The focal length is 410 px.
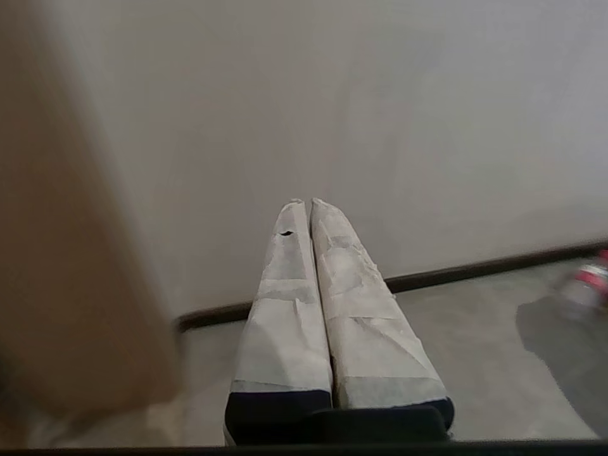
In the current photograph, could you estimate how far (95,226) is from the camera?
0.412m

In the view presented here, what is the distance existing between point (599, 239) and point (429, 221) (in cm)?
49.4

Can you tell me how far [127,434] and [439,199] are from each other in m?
0.692

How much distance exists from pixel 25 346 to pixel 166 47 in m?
0.428

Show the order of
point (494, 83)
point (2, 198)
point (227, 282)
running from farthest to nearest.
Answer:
point (227, 282) > point (494, 83) > point (2, 198)

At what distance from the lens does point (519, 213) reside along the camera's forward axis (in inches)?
33.20

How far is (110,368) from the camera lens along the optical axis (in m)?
0.603

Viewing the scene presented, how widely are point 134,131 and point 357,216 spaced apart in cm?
39.9

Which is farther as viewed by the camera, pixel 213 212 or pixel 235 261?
pixel 235 261

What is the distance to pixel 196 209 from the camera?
0.634 m

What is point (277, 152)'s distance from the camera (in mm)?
595

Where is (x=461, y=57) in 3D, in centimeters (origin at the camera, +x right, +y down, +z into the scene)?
(20.8, -22.7, 56.2)

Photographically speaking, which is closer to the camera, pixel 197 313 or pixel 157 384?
pixel 157 384

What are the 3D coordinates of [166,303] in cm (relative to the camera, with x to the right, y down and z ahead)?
(-27.0, 14.9, 78.3)

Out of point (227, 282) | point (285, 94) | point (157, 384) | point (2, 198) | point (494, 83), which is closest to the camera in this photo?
point (2, 198)

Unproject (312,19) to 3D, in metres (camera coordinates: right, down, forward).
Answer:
(0.009, -0.242, 0.479)

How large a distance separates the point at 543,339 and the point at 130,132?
33.51 inches

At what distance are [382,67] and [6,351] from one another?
0.630 metres

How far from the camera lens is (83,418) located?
27.34 inches

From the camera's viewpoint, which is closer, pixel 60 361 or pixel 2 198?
pixel 2 198

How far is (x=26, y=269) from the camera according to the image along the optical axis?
1.396ft

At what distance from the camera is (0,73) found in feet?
0.961

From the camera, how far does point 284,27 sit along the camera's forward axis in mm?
475
